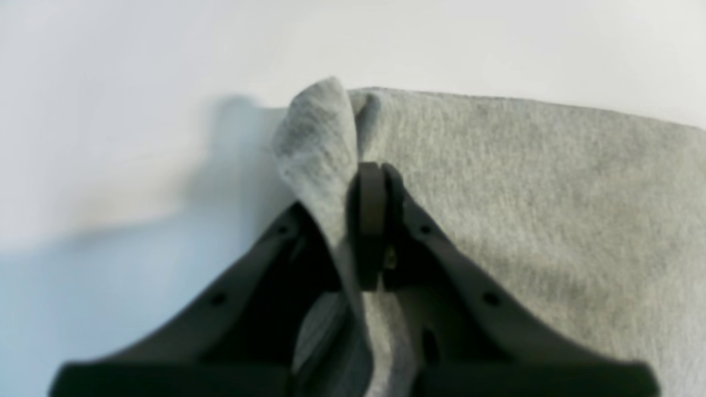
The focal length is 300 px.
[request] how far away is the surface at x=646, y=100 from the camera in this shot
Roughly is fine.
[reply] The surface at x=646, y=100 lies at roughly 6 in from the camera.
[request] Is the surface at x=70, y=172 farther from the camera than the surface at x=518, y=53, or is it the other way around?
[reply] Measured from the camera, the farther of the surface at x=70, y=172 and the surface at x=518, y=53 is the surface at x=518, y=53.
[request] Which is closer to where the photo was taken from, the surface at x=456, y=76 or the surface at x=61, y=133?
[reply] For the surface at x=456, y=76 versus the surface at x=61, y=133, closer to the camera is the surface at x=61, y=133.
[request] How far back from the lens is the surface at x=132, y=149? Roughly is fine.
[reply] The distance from the camera to the surface at x=132, y=149 is 4 in.
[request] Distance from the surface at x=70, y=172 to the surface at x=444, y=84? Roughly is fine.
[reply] Measured in 3D, the distance from the surface at x=444, y=84 to the surface at x=70, y=172 is 6 in.
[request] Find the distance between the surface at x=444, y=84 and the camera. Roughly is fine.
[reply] Looking through the camera, the surface at x=444, y=84 is about 5 in away.
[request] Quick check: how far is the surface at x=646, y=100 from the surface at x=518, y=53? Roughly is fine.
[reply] The Euclidean distance from the surface at x=646, y=100 to the surface at x=518, y=53 measures 3 in.
